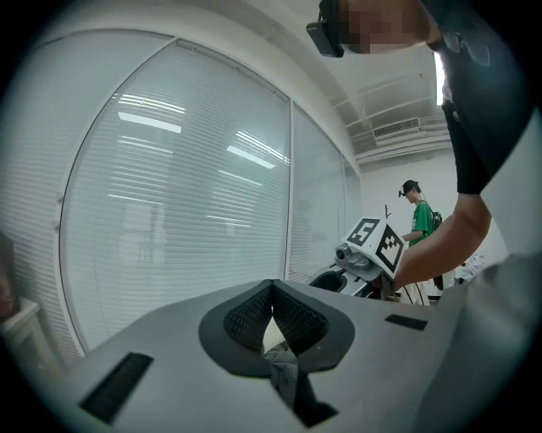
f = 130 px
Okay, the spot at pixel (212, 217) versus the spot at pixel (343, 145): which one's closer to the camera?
the spot at pixel (212, 217)
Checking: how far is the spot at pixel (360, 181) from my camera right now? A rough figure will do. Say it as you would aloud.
two hundred twenty-nine centimetres
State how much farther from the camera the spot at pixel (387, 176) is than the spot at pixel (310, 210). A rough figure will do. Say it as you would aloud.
one hundred eight centimetres
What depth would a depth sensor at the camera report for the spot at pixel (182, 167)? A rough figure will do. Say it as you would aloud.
forty-five centimetres
